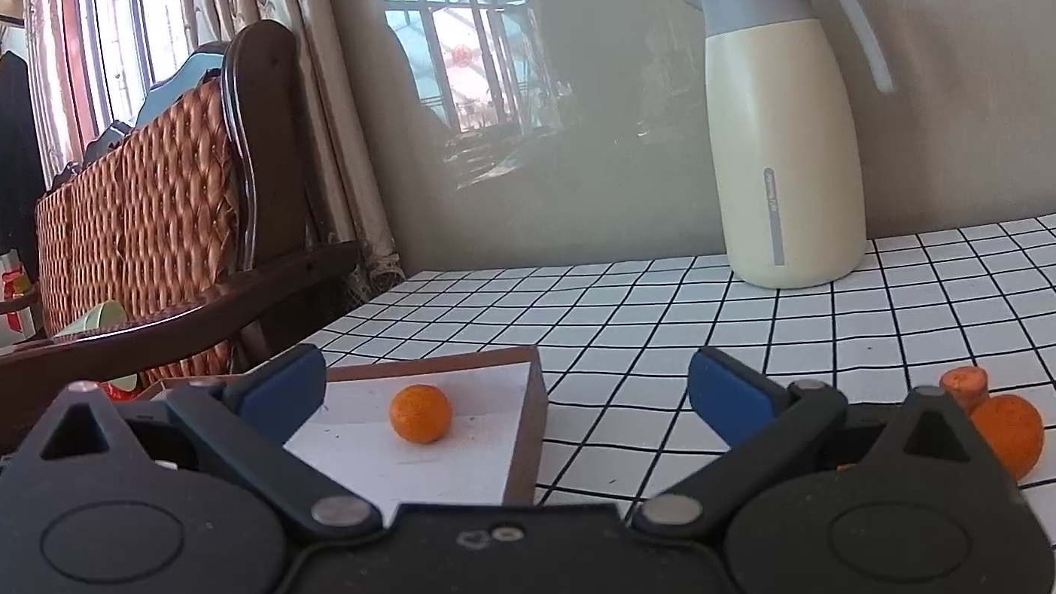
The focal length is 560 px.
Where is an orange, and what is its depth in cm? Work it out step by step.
Pixel: (419, 411)
Endpoints: (389, 414), (451, 414)
Size in the image = 451 - 389 = 62 px
Real size: about 3.8 cm
Depth = focal length * real size / size in the image = 560 * 3.8 / 62 = 34.3 cm
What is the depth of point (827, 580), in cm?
4.1
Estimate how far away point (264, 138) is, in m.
0.698
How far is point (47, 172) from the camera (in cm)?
154.8
